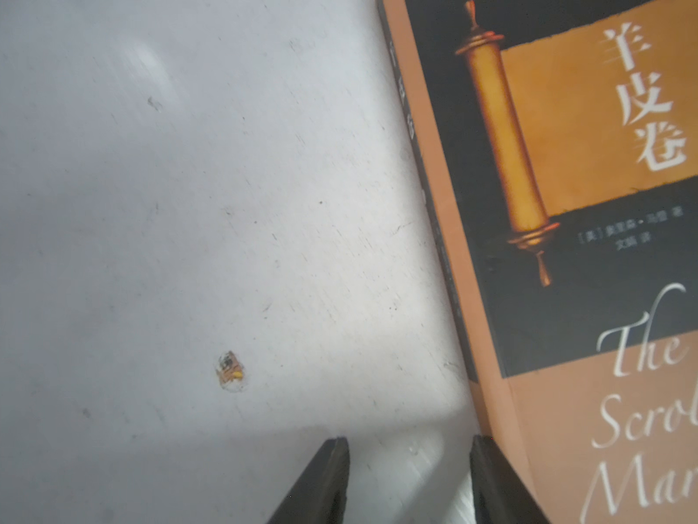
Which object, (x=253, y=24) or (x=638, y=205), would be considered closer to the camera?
(x=638, y=205)

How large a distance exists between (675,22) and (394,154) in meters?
0.100

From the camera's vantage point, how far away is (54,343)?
107 millimetres

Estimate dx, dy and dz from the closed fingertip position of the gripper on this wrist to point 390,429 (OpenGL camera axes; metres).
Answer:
(0.004, 0.001, -0.002)

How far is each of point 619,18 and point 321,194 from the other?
4.47 inches

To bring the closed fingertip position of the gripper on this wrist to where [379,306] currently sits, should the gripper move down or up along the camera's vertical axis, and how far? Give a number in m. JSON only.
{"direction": "up", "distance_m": 0.039}

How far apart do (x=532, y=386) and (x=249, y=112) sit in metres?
0.135

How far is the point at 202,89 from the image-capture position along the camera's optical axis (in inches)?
4.64

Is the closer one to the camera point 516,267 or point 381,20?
point 516,267

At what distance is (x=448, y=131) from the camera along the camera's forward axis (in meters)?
0.096

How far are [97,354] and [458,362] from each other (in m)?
0.121

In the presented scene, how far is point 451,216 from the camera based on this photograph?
9.9cm

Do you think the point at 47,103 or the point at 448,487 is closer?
the point at 448,487

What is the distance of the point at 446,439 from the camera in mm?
94

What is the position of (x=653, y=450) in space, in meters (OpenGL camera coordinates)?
(0.100, -0.058, -0.084)

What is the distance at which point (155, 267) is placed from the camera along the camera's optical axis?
0.108 m

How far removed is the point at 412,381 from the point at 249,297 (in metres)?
0.062

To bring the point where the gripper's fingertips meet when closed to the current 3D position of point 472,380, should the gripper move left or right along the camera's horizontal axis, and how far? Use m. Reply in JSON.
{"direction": "right", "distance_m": 0.033}

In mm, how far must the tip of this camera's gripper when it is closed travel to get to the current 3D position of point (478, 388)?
37

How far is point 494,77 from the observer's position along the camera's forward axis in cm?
9.5

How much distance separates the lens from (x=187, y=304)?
0.347ft

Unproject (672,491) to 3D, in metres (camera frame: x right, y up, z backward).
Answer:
(0.106, -0.071, -0.083)

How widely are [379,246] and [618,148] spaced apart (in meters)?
0.086

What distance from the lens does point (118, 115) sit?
0.386ft

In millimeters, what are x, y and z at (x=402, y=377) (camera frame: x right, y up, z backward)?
(19, -37, -98)
